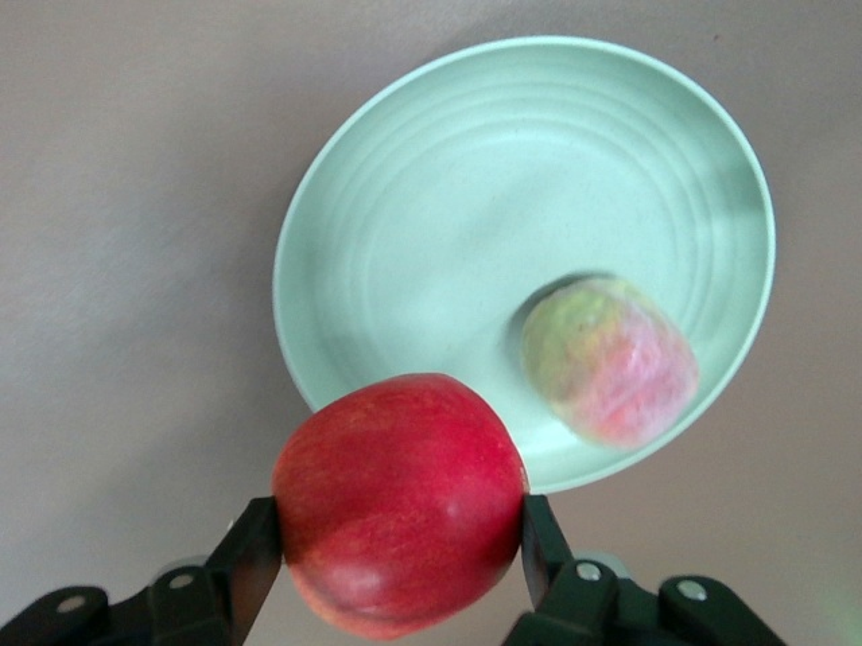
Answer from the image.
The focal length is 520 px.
The yellow-green fruit at pixel (610, 360) measures 81mm across.
The range from the camera to the yellow-green fruit at pixel (610, 360) is 222mm.
Measured from the camera, the apple at pixel (400, 499) is 132mm away.
